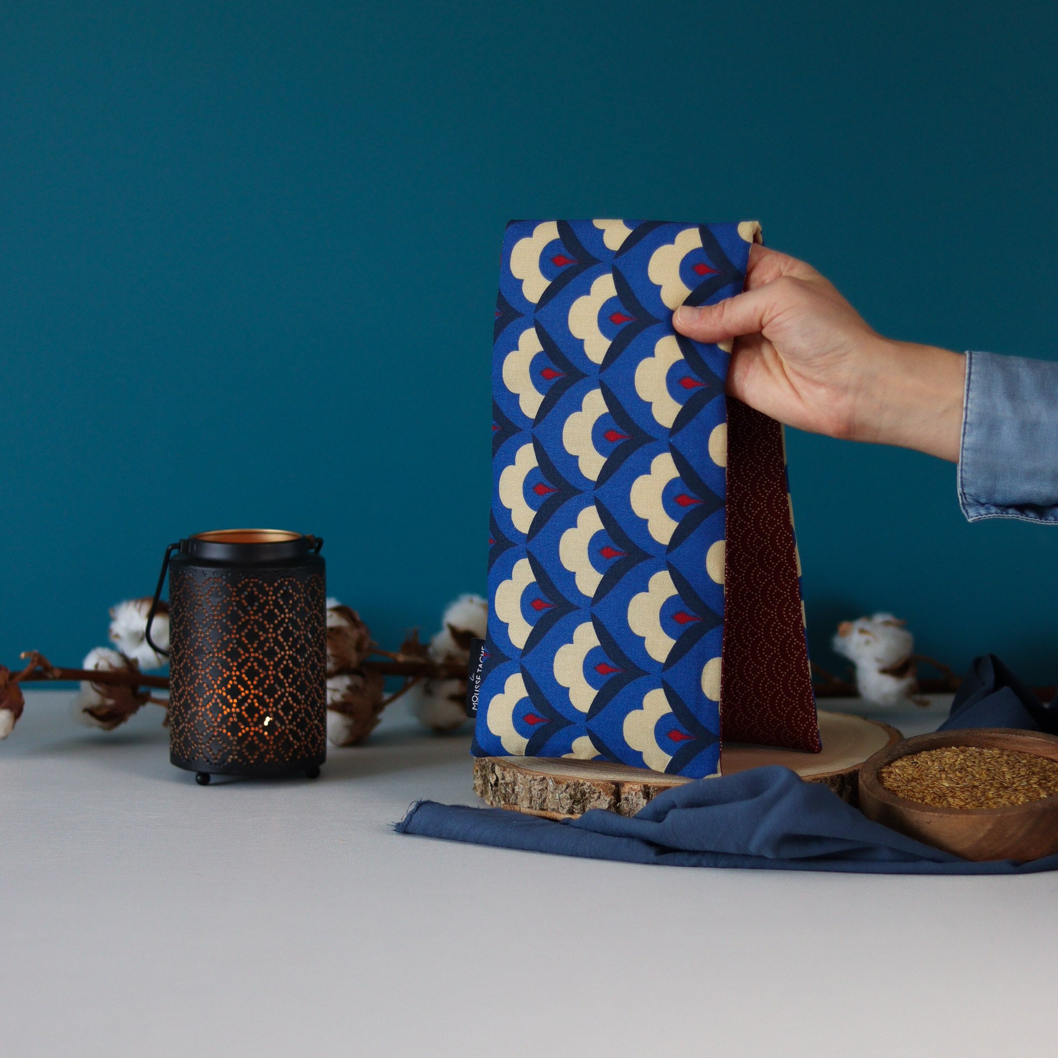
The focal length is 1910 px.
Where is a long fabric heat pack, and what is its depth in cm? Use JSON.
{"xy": [635, 512], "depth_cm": 85.6}
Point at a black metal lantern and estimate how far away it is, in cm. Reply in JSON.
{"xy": [247, 652], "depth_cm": 90.0}
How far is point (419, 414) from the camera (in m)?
1.13
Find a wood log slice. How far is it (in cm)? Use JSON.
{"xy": [645, 785], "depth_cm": 84.2}
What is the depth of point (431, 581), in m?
1.14
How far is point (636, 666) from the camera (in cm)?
85.5
